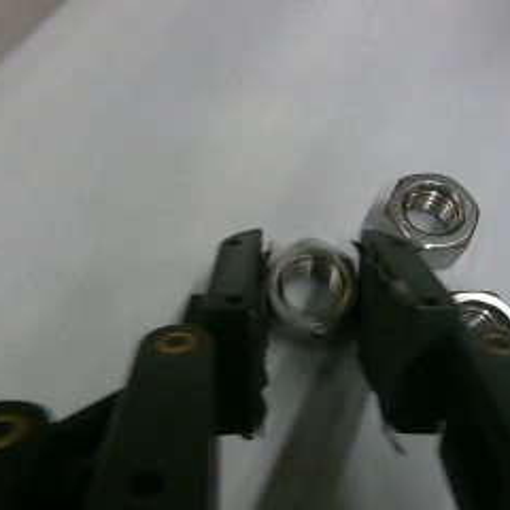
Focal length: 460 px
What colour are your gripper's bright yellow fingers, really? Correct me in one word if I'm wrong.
Black
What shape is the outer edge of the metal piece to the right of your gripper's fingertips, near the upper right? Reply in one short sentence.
Its outer edge is a hexagon.
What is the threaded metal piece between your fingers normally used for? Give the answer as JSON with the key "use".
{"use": "screwing onto a bolt to fasten parts together"}
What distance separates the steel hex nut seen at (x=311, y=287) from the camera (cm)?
The depth is 10.2cm.
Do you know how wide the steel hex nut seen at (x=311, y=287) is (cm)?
I'd put it at 1.9cm.
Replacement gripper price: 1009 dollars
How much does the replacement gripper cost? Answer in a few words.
1009 dollars
